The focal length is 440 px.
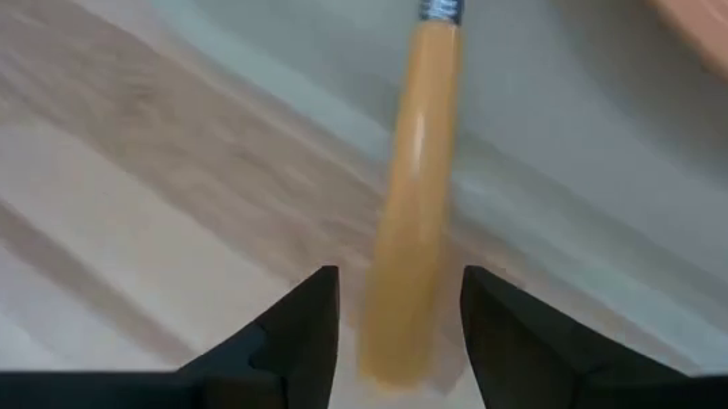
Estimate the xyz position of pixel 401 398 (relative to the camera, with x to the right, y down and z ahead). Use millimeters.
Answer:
(13, 66, 149)

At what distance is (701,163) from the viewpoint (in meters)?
0.12

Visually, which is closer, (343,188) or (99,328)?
(343,188)

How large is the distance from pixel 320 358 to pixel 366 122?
86 millimetres

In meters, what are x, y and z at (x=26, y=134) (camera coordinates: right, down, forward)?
(-0.138, -0.029, 0.176)

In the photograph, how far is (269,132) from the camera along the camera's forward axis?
151 mm

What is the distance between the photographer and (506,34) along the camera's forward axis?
0.13 meters

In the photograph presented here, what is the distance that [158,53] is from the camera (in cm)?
15.9

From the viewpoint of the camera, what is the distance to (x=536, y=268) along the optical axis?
0.444ft

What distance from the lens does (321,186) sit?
0.15 meters

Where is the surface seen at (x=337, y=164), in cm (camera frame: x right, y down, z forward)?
(-0.9, -1.3, 14.7)

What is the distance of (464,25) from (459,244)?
2.62 inches

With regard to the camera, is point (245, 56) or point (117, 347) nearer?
point (245, 56)

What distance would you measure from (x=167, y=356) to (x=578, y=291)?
149mm

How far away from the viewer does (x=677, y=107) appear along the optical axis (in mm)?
122

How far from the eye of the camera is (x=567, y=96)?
128mm

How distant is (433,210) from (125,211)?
0.405ft

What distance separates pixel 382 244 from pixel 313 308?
38 millimetres

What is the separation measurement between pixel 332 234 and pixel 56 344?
13.3cm

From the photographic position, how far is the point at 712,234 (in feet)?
0.40

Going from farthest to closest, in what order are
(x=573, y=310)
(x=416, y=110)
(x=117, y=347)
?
(x=117, y=347)
(x=573, y=310)
(x=416, y=110)

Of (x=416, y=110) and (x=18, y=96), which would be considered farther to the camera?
(x=18, y=96)

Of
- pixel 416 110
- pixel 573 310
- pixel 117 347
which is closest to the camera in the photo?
pixel 416 110
